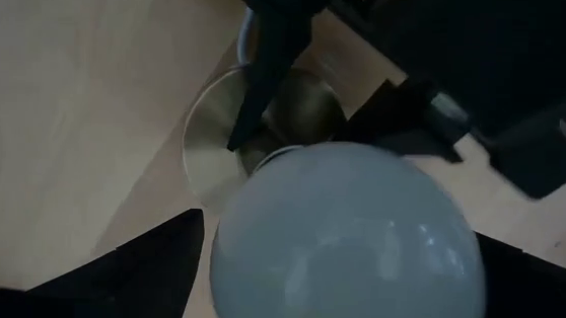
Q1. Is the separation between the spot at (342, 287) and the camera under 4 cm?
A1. no

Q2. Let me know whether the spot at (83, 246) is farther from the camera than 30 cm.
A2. no

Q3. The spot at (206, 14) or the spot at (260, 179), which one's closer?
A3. the spot at (260, 179)

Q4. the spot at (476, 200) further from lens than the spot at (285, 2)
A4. yes

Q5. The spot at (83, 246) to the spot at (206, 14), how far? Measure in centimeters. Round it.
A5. 16 cm

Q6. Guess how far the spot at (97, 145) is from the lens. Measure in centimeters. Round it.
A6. 19 cm

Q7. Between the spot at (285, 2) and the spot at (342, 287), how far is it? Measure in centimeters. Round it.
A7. 10 cm

